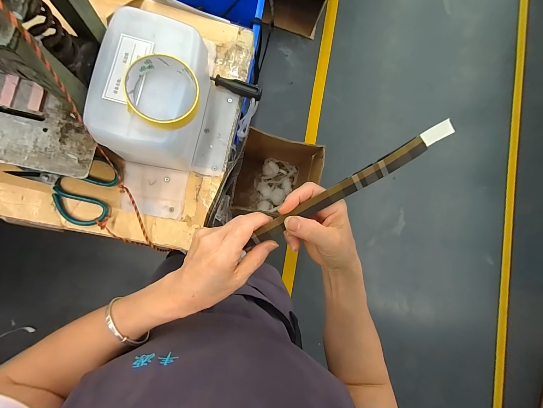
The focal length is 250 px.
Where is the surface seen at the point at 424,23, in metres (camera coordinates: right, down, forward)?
(0.945, -1.111, 1.516)

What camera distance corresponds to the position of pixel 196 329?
0.28 metres

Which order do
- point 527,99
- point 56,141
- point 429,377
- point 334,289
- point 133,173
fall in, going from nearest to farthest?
point 334,289
point 56,141
point 133,173
point 429,377
point 527,99

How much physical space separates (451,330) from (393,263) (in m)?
0.53

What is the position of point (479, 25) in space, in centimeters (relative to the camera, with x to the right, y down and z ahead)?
(128.1, -109.6, 151.7)

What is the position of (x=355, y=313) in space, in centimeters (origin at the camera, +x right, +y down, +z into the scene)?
(10.2, 13.3, 29.9)

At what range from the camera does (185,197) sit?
0.45 metres

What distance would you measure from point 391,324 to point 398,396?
374mm

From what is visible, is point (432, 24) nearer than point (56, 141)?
No

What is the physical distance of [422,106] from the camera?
5.277ft

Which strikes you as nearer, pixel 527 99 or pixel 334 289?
pixel 334 289

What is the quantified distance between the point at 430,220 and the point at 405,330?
637 millimetres

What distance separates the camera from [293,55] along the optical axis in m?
1.37

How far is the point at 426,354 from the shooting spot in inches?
53.97

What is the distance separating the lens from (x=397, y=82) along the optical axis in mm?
1630

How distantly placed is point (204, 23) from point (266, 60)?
98.0 cm

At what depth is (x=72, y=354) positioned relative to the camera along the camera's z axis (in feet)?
0.78

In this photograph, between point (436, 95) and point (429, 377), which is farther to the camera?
point (436, 95)

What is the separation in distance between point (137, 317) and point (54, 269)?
4.296 ft

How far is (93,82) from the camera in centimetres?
30.4

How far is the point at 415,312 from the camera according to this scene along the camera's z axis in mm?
1394

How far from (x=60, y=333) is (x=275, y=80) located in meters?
1.41

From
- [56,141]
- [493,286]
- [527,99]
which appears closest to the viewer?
[56,141]
